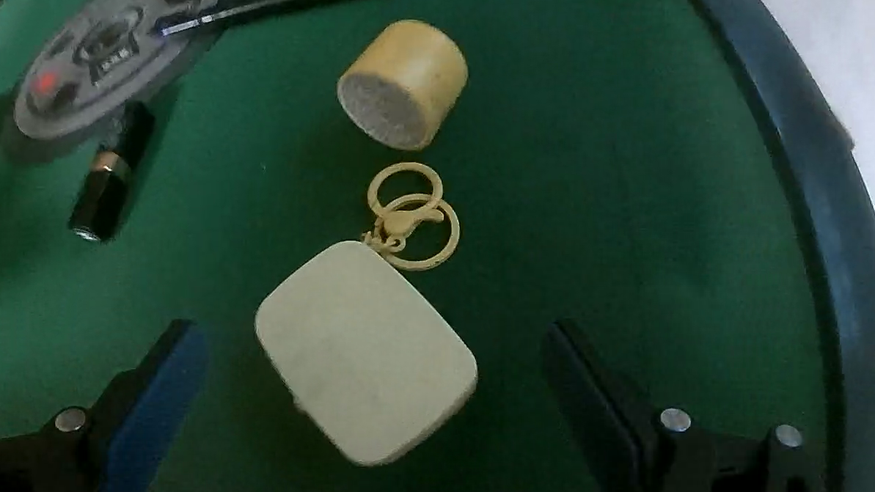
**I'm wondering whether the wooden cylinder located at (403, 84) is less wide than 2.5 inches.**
Yes.

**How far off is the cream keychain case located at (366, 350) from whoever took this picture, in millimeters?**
116 millimeters.

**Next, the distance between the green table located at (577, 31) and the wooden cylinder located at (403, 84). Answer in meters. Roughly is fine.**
0.11 meters.

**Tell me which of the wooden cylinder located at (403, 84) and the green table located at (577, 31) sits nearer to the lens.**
The wooden cylinder.

